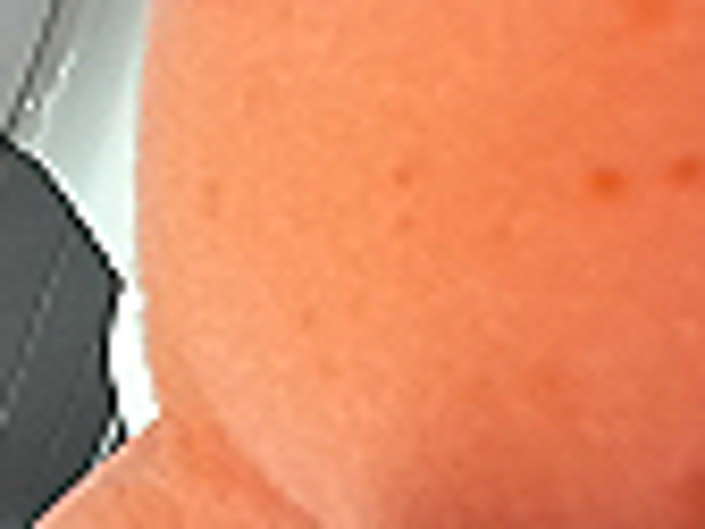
[request] Compute the norm of the vector from the surface at (62, 88) to the surface at (104, 46). Report lengths in inches. Number only.
[reply] 1.3
[request] Which is closest to the camera between the surface at (71, 298) and the surface at (29, 449)?
[reply] surface at (71, 298)
[request] What's the distance from my viewpoint to the surface at (104, 46) (inches)? Number only.
[reply] 11.7
[request] Quick one: depth of the surface at (62, 88) (inches)? Number only.
[reply] 12.5
